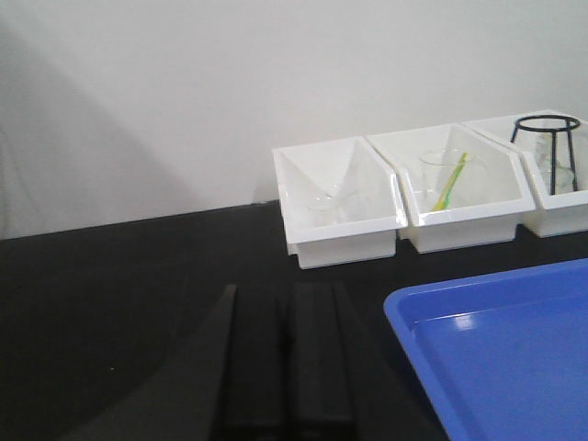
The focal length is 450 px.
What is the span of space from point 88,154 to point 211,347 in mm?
783

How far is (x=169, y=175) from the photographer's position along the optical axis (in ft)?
2.67

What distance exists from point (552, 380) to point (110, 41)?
2.402ft

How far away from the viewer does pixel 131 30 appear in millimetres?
721

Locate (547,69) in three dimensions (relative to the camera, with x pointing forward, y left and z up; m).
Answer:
(0.784, -0.462, 0.232)

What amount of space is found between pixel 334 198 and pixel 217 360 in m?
0.68

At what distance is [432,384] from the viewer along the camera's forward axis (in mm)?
359

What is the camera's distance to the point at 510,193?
577mm

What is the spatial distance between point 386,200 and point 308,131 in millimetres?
261

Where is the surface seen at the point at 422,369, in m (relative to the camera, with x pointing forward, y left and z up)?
(0.374, -0.116, -0.138)

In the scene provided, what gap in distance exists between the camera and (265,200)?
839mm

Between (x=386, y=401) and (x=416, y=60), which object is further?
(x=416, y=60)

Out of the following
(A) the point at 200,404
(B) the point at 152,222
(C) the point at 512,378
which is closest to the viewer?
(A) the point at 200,404

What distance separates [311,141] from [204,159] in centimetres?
19.5

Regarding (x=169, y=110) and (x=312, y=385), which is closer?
(x=312, y=385)

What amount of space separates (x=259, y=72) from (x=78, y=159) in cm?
35.0

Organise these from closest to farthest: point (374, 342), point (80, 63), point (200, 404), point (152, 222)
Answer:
point (200, 404), point (374, 342), point (80, 63), point (152, 222)

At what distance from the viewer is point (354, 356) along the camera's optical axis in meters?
0.09

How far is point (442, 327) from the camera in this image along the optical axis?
0.46 metres

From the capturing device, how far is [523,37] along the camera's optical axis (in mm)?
761

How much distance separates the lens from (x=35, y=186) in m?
0.81

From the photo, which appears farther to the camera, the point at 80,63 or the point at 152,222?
the point at 152,222

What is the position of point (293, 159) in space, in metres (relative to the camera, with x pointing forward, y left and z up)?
(0.752, -0.021, 0.072)
